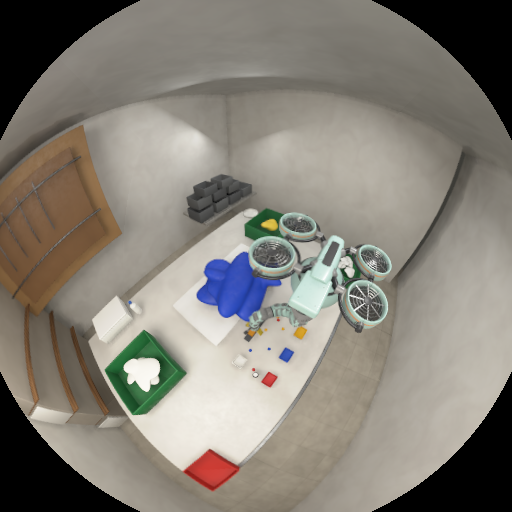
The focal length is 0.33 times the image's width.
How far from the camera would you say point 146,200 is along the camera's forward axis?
7.075 ft

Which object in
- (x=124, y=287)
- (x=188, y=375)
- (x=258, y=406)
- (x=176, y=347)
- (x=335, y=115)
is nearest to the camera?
(x=258, y=406)

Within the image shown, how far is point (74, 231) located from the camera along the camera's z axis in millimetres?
959

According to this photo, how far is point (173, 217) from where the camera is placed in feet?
9.077

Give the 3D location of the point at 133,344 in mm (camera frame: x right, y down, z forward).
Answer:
(-1038, 750, 1030)

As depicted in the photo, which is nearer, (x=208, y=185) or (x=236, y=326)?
(x=236, y=326)

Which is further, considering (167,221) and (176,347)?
(167,221)

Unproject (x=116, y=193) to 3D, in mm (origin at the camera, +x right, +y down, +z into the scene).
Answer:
(-1940, -869, 1674)

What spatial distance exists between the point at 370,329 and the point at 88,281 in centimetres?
442.5

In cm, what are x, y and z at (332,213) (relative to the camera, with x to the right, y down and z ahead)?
(130.8, -72.6, 262.8)

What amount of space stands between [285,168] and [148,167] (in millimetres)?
2232

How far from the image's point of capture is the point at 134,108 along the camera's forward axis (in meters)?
1.194

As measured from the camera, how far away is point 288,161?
251.0 cm

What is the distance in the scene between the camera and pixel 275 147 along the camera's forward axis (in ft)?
8.082

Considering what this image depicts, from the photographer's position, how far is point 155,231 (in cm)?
255.6

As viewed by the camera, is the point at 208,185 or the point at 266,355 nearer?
the point at 266,355

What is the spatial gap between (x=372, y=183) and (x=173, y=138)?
10.123 feet

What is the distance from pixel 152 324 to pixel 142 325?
12.3 centimetres

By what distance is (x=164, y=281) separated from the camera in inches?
67.06

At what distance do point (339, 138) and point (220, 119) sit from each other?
217.5 cm

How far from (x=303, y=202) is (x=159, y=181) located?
97.55 inches

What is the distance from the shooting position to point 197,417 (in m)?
0.810

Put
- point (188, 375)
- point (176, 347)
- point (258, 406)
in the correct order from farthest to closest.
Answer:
point (176, 347), point (188, 375), point (258, 406)
